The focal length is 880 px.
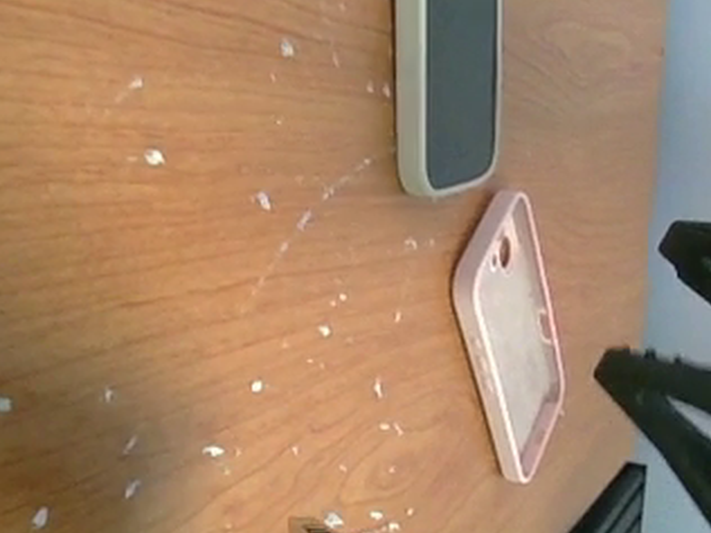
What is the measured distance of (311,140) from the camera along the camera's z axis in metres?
0.284

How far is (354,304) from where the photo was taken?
31.5 centimetres

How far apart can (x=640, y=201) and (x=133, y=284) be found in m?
0.559

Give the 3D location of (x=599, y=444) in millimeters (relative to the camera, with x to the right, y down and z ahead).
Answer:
(182, 133, 655)

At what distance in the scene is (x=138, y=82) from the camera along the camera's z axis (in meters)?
0.214

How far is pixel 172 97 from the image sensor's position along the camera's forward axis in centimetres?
22.5

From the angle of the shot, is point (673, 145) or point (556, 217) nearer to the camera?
point (556, 217)

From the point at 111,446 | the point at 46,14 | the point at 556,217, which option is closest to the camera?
the point at 46,14

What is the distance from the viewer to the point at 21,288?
7.33 inches

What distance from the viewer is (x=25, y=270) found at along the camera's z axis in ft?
0.614

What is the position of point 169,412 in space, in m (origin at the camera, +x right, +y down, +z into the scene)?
(-0.050, 0.039, 0.231)

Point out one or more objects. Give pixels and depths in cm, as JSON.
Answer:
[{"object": "cased phone", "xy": [444, 7], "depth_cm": 33.2}, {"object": "case", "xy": [511, 336], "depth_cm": 45.8}]

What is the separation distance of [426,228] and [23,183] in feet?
0.664

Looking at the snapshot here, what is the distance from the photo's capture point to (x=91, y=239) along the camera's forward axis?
203 mm

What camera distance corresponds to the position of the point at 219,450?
0.251 m

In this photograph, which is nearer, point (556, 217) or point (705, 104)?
point (556, 217)

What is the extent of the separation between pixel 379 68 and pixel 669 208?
0.521m

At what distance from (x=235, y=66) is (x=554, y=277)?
1.044ft
